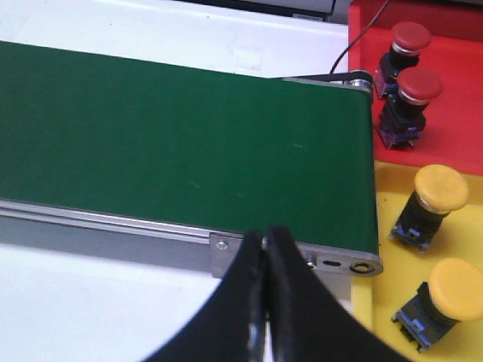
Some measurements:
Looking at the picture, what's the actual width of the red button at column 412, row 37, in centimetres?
Something like 3.5cm.
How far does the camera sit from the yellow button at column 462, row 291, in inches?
9.8in, roughly.
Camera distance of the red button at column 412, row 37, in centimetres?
Looks like 40.1cm.
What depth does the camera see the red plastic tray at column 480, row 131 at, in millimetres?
I'd estimate 435mm.
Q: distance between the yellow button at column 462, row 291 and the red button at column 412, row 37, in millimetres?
Estimated: 243mm.
